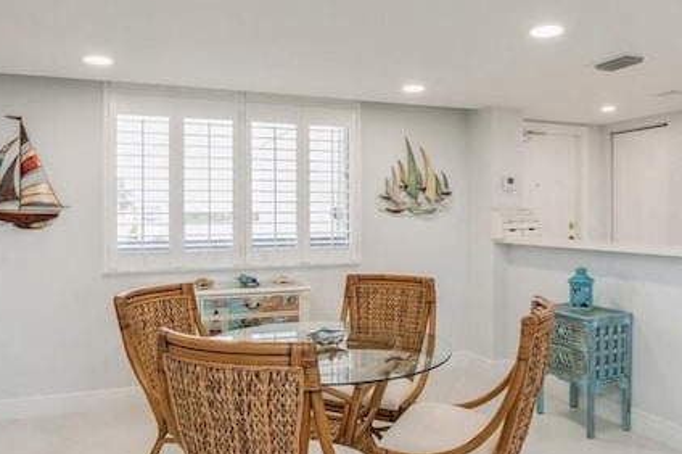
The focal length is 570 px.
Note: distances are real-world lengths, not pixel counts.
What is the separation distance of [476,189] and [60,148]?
3187 mm

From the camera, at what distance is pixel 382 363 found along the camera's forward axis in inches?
96.9

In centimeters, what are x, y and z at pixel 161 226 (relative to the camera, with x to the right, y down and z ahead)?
(-127, -1, 410)

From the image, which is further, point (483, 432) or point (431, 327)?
point (431, 327)

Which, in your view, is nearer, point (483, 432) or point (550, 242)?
point (483, 432)

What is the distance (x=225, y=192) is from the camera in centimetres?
422

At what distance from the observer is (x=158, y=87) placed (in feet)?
13.3

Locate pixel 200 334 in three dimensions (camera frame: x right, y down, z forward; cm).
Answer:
(-74, 56, 307)

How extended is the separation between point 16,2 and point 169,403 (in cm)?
177

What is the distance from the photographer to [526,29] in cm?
266

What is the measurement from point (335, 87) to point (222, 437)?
2823 millimetres

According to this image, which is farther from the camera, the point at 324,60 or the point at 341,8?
the point at 324,60

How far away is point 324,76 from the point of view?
365 centimetres

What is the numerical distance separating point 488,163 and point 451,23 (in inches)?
89.1

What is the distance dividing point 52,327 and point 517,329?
3388 millimetres

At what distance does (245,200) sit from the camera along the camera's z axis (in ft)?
14.0

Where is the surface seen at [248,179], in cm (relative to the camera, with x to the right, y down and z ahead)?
(-68, -35, 428)

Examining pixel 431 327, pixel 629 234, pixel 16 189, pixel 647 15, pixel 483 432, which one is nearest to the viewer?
pixel 483 432

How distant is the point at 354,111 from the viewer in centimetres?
455

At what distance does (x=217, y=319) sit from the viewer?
12.7 ft

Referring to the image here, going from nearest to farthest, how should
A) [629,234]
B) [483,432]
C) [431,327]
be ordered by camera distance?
1. [483,432]
2. [431,327]
3. [629,234]

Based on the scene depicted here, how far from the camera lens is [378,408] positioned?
2740 mm

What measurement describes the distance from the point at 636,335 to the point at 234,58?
2.90 m
